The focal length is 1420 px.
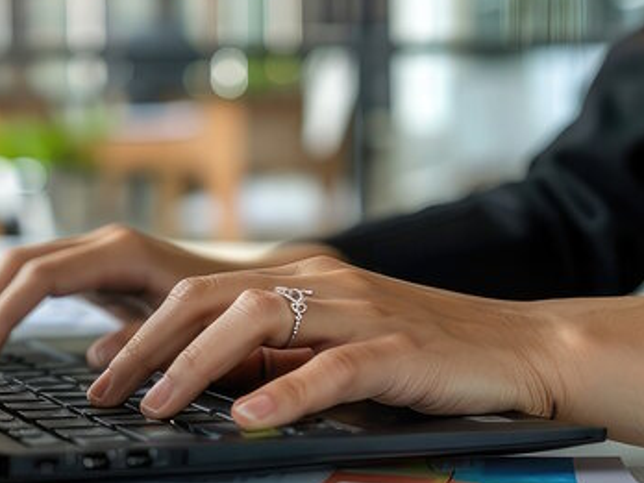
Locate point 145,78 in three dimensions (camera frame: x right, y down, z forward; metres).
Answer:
(-0.57, -0.53, 4.62)

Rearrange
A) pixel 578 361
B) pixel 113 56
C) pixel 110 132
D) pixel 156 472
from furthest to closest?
pixel 110 132
pixel 113 56
pixel 578 361
pixel 156 472

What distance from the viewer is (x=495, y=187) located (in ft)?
4.24

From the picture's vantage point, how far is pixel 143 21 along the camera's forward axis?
597 cm

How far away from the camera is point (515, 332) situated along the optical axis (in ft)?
2.14

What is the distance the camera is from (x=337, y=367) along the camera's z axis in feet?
1.90

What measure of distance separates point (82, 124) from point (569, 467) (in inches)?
202

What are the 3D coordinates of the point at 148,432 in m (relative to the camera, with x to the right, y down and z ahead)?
(-0.07, 0.07, 0.55)

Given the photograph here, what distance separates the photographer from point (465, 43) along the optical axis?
15.1 feet

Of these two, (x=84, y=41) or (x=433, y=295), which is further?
(x=84, y=41)

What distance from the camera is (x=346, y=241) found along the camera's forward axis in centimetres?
113

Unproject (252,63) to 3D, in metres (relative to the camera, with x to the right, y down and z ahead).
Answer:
(-0.26, -0.67, 5.38)

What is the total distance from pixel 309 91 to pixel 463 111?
27.7 inches

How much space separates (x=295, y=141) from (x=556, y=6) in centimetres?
122

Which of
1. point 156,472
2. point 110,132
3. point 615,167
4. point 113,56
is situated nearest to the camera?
point 156,472

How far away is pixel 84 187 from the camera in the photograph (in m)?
5.68

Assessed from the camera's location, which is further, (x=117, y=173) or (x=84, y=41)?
(x=117, y=173)

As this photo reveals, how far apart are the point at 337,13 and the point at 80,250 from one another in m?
4.34

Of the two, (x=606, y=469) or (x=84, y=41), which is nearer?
(x=606, y=469)

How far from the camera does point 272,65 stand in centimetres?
548

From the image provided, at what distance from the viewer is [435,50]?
4.58m

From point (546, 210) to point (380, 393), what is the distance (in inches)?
27.7

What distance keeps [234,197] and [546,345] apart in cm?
496
